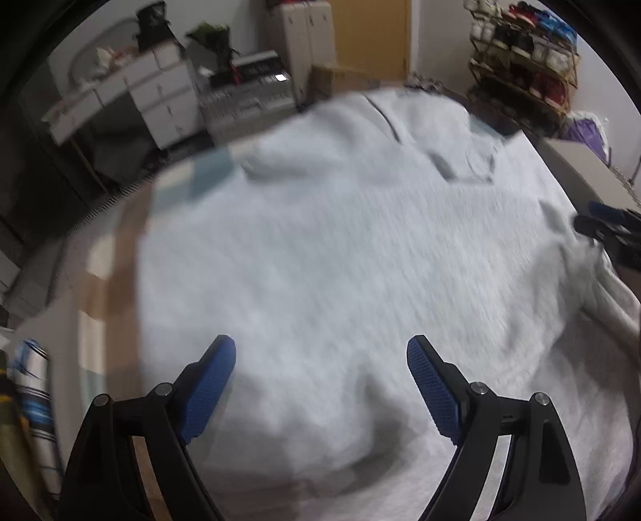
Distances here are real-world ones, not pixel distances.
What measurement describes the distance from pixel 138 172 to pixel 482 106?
1.99 metres

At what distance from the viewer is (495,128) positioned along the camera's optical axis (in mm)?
957

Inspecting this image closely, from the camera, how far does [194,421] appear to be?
6.4 centimetres

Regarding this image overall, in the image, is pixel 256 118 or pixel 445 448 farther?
pixel 256 118

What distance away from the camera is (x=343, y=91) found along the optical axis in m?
0.90

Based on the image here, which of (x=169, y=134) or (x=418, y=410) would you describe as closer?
(x=418, y=410)

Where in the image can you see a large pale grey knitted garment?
(341, 249)

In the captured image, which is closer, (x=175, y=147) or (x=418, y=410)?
(x=418, y=410)

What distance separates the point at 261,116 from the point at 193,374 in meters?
1.17

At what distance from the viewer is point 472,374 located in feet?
0.42

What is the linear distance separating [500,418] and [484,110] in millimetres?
1572

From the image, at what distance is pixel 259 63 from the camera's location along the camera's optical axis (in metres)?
0.77

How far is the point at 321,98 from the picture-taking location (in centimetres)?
98.4

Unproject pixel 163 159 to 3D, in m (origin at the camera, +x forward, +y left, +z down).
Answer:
(1.074, 0.875, -0.631)

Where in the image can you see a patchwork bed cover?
(112,257)

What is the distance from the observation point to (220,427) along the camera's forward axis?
121 millimetres

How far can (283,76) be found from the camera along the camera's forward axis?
84.4 centimetres

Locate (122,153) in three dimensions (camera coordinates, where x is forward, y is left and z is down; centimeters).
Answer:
(94.2, 112.0, -67.3)

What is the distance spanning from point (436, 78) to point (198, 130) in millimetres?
1682

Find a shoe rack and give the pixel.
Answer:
[529,52]
